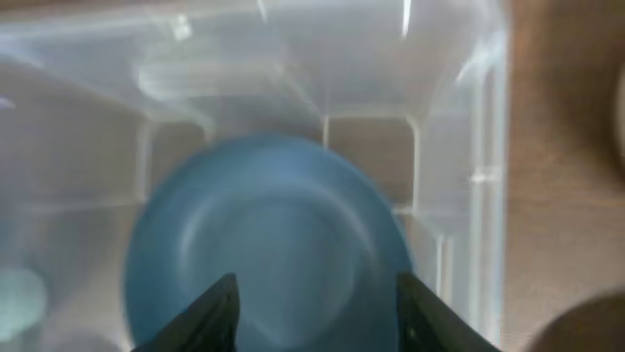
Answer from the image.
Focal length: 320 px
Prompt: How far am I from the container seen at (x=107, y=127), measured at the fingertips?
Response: About 12.0 inches

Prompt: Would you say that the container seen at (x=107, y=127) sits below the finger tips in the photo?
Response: No

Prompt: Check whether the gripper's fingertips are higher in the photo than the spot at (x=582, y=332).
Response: Yes

